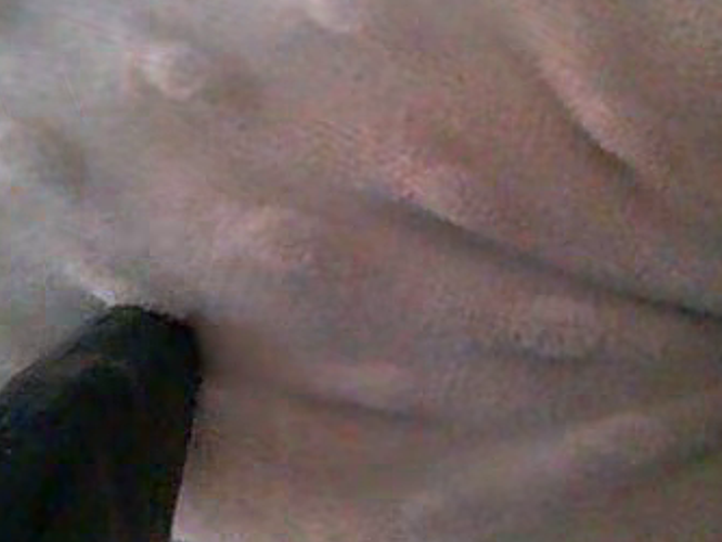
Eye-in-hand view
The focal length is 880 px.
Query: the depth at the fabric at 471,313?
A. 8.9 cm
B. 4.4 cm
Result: A
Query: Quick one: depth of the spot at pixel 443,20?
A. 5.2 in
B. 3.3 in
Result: B
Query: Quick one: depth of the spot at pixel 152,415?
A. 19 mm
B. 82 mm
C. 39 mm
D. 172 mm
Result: B
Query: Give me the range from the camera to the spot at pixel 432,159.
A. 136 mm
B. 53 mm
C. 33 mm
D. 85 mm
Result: D
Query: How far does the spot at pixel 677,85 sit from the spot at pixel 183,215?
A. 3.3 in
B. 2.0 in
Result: B
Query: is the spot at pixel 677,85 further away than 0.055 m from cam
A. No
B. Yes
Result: B
